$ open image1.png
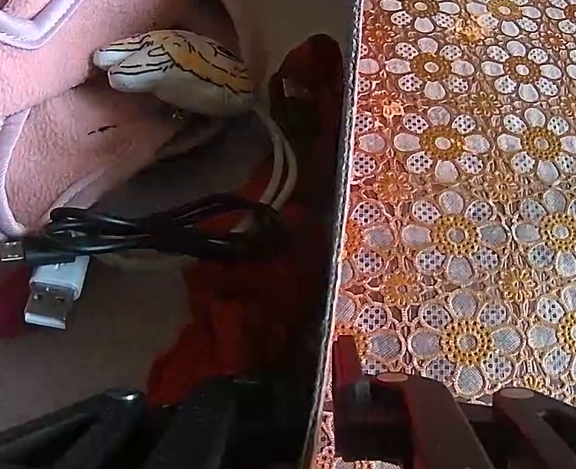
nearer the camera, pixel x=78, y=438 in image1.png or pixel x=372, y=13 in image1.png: pixel x=78, y=438 in image1.png
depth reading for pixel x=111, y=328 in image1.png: 20.0 cm
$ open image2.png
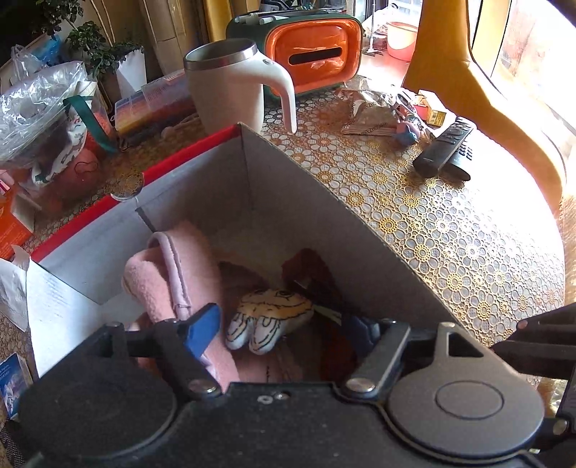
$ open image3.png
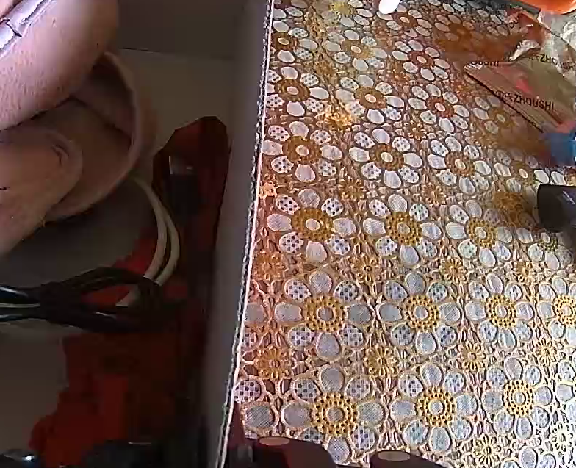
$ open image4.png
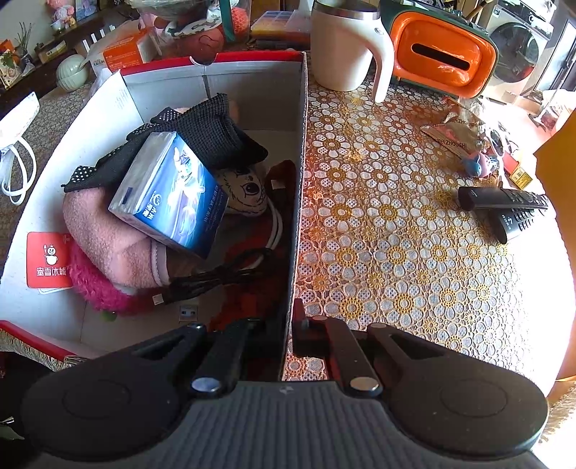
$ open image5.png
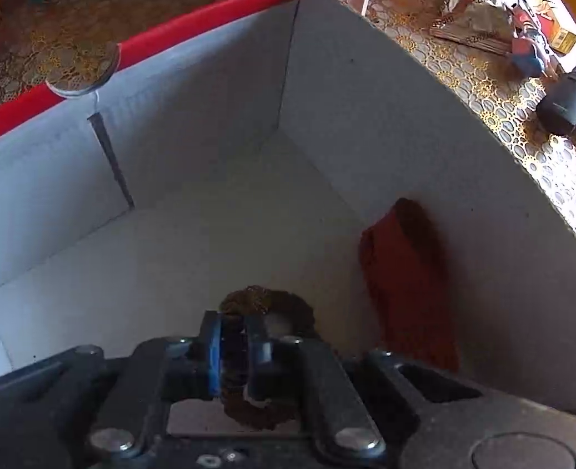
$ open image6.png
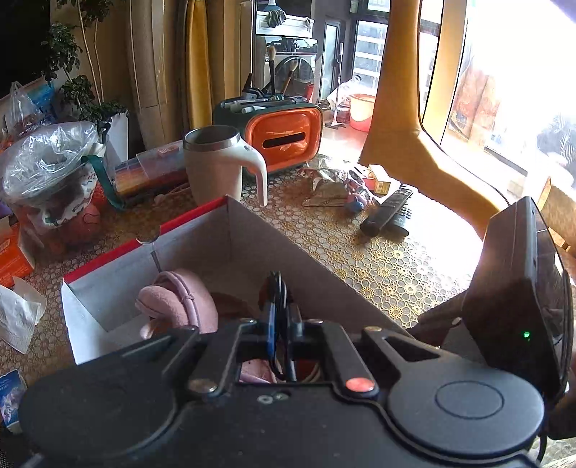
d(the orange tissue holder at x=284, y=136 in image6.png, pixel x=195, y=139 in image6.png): 16.6 cm
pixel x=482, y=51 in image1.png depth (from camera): 24.5 cm
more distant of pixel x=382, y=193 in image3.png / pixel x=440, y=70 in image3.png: pixel x=440, y=70 in image3.png
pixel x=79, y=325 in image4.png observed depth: 18.7 cm
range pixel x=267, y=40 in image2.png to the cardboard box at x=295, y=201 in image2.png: 24.2 cm
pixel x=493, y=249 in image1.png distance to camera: 20.0 cm
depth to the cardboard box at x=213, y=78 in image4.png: 22.8 cm
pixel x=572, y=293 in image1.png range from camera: 18.9 cm
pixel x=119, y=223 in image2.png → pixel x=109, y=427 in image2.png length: 17.0 cm
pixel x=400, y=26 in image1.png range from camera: 25.3 cm
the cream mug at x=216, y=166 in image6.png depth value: 35.0 cm
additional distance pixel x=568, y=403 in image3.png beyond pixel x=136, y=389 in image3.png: 5.2 cm
